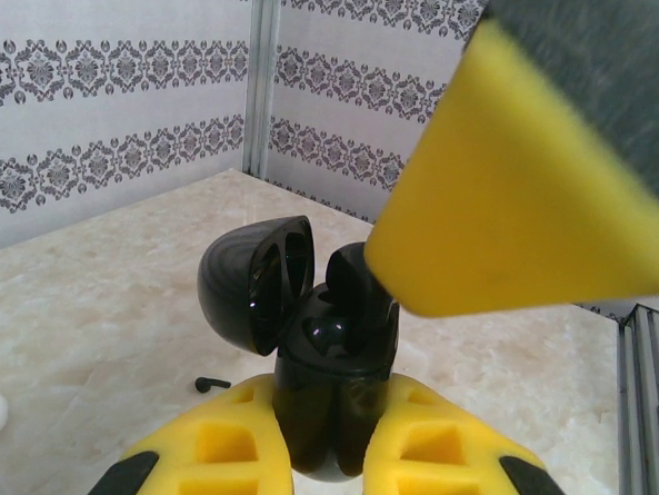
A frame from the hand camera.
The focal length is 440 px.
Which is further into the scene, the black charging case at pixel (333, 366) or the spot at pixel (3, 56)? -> the spot at pixel (3, 56)
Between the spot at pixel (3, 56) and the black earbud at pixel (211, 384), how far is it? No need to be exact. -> 0.44 metres
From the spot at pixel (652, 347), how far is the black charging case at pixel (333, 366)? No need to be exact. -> 0.66 metres
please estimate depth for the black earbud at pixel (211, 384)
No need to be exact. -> 0.41 metres
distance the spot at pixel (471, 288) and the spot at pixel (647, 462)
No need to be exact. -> 0.50 metres
